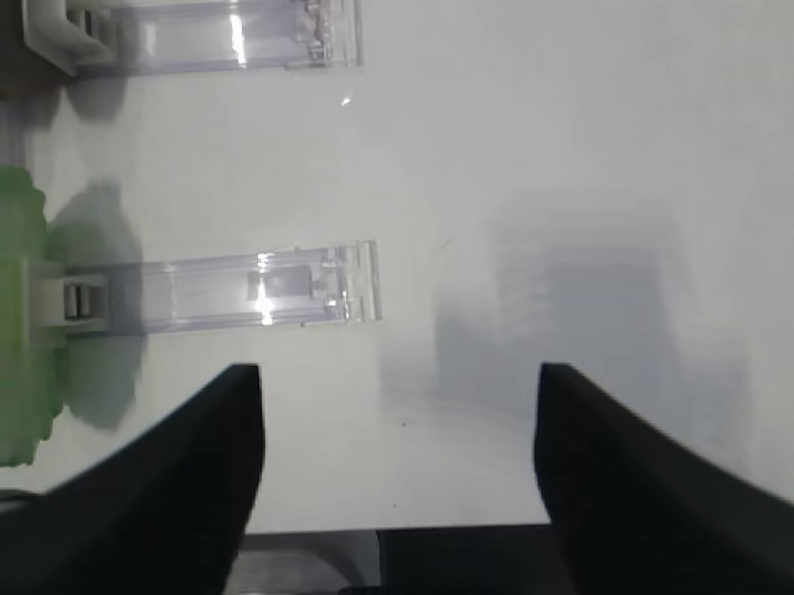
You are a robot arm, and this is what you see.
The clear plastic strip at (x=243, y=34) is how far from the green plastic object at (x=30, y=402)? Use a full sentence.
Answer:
The green plastic object at (x=30, y=402) and the clear plastic strip at (x=243, y=34) sit about 0.193m from each other.
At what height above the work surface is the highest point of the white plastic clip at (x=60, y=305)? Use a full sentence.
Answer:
Measured up from the work surface, the highest point of the white plastic clip at (x=60, y=305) is at 0.046m.
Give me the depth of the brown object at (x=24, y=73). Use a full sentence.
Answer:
Along the camera's viewing axis, the brown object at (x=24, y=73) is 0.256m out.
